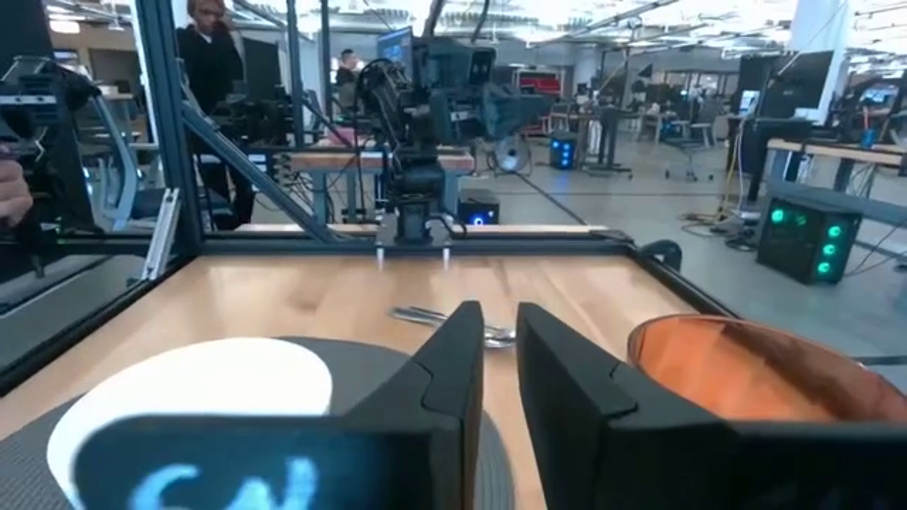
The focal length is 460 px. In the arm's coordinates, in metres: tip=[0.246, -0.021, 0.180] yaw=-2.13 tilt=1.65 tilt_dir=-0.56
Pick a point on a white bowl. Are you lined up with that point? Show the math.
White bowl: at (234, 376)
Spot straight below the gripper: below the image
Offset right in the image ≈ -0.170 m
Offset up in the image ≈ 0.209 m
Image right, in the arm's axes = (cos(yaw), sin(yaw)) = (cos(-2.13), sin(-2.13)) = (-0.531, -0.848)
Image up, in the arm's axes = (-sin(yaw), cos(yaw)) = (0.848, -0.531)
Move = offset right × image right + offset up × image up = -0.170 × (-0.531, -0.848) + 0.209 × (0.848, -0.531) = (0.268, 0.033) m
New position = tip + move = (0.246, -0.021) + (0.268, 0.033) = (0.514, 0.012) m
Distance to move = √(0.268² + 0.033²) = 0.270 m
Lined up (within 0.02 m)? 0.270 ≥ 0.02, so no
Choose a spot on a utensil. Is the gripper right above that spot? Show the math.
Utensil: at (499, 335)
Spot straight below the gripper: below the image
Offset right in the image ≈ 0.052 m
Offset up in the image ≈ 0.372 m
Image right, in the arm's axes = (cos(yaw), sin(yaw)) = (cos(-2.13), sin(-2.13)) = (-0.531, -0.848)
Image up, in the arm's axes = (-sin(yaw), cos(yaw)) = (0.848, -0.531)
Move = offset right × image right + offset up × image up = 0.052 × (-0.531, -0.848) + 0.372 × (0.848, -0.531) = (0.288, -0.242) m
New position = tip + move = (0.246, -0.021) + (0.288, -0.242) = (0.534, -0.263) m
Distance to move = √(0.288² + (-0.242)²) = 0.376 m
Lined up (within 0.02 m)? 0.376 ≥ 0.02, so no
